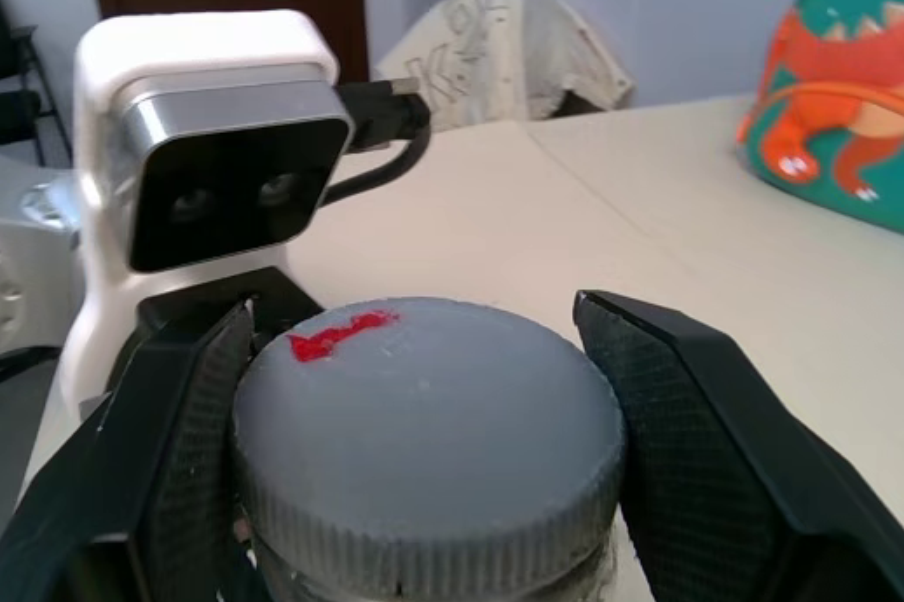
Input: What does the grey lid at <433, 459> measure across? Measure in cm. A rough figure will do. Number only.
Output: 4
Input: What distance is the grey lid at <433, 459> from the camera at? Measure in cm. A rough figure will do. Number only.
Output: 7
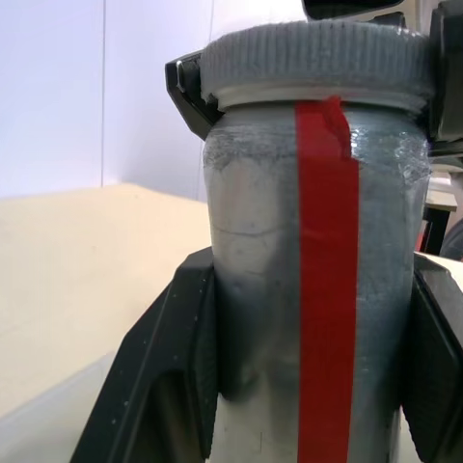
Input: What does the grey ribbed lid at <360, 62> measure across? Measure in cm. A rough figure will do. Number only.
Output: 1
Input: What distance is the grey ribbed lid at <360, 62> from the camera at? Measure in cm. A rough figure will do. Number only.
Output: 6
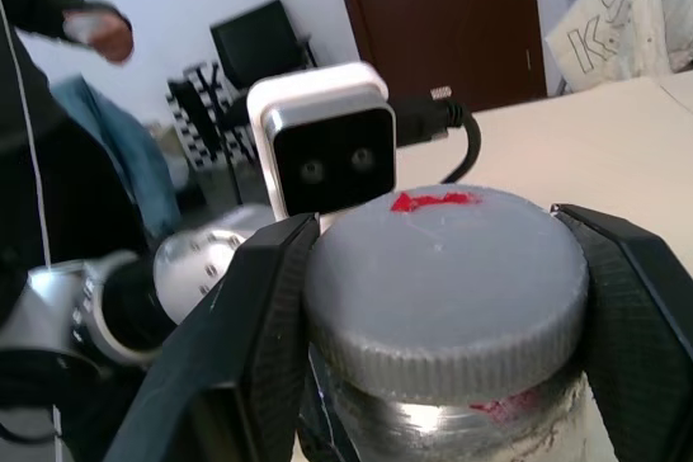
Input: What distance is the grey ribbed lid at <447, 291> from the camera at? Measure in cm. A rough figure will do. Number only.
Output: 8
